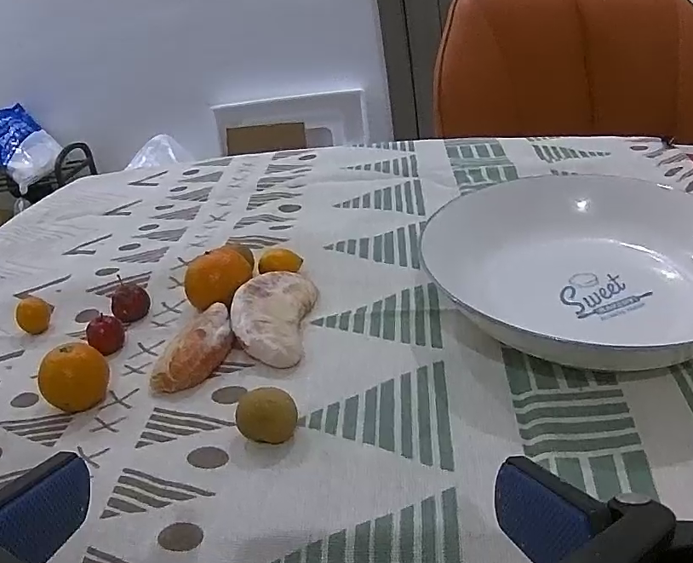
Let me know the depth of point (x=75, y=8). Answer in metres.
It's about 1.800 metres away.
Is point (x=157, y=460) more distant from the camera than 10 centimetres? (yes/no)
yes
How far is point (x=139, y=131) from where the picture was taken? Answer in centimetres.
Its depth is about 197.7 centimetres.
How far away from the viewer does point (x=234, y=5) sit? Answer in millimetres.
Roughly 1757 millimetres from the viewpoint.
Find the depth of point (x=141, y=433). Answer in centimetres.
That's 29.9 centimetres.
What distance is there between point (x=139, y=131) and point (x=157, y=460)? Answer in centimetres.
approx 188.7 centimetres
